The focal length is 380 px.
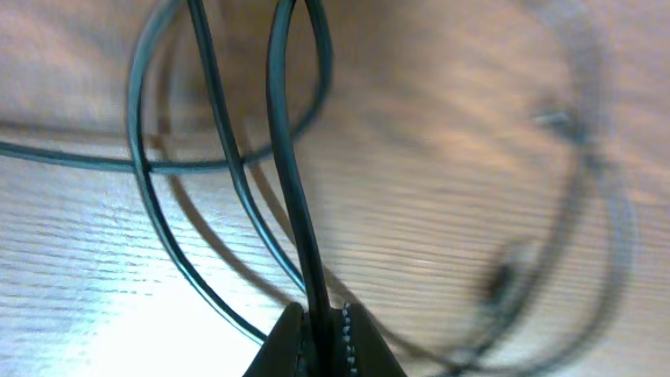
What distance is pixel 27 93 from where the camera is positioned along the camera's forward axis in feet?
0.409

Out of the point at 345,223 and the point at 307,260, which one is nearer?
the point at 307,260

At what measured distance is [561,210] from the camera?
0.209m

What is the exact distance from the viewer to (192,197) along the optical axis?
0.148 m

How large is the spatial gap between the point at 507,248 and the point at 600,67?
0.106 metres

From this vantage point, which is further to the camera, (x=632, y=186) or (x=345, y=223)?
(x=632, y=186)

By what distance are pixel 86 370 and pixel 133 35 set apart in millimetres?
130

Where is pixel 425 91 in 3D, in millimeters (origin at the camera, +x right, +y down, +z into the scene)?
(41, -43, 171)

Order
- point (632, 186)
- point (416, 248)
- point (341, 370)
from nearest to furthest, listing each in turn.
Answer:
point (341, 370) → point (416, 248) → point (632, 186)

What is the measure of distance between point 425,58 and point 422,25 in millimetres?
14

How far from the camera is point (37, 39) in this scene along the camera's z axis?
123 mm

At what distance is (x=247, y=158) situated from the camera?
0.151 meters

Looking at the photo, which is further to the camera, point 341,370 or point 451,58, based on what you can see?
point 451,58

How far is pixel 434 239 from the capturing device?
0.187 meters

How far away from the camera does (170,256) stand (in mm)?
149

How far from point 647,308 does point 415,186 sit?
198 millimetres

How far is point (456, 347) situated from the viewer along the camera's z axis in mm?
204

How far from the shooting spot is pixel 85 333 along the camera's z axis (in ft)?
0.472

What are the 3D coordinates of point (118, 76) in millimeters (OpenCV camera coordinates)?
(-77, -40, 132)

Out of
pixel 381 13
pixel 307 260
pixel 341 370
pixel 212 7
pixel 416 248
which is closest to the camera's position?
pixel 341 370

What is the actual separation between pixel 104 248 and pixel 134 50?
7.4 cm

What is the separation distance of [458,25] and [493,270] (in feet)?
0.406

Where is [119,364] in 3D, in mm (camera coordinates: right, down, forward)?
(-88, 72, 150)
